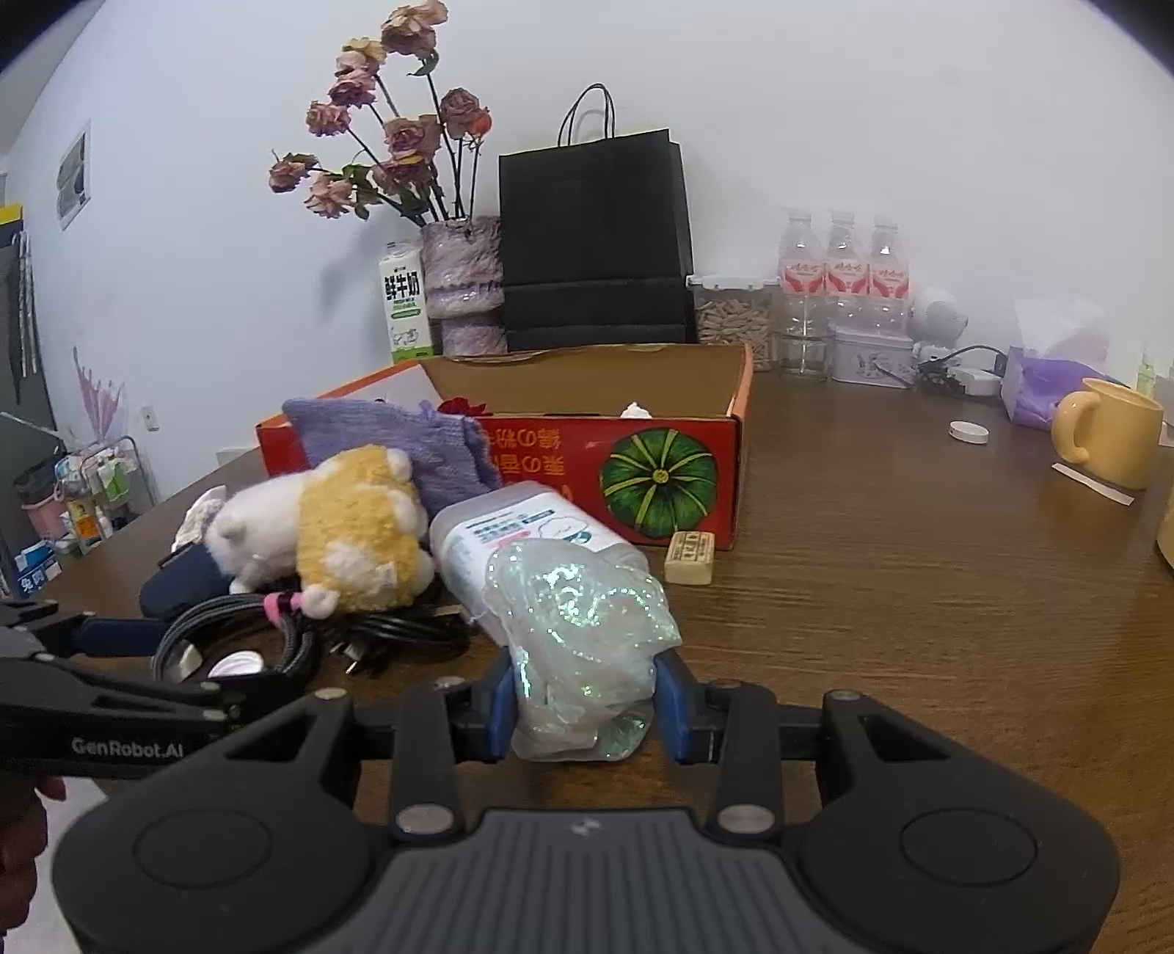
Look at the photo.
### If someone subtracted the length of the iridescent plastic wrap near (585, 621) from the length of the small tan block near (690, 548) and got a negative number, did they make an error?
no

### Would someone be mistaken to describe the iridescent plastic wrap near (585, 621) as bigger than the small tan block near (690, 548)?
no

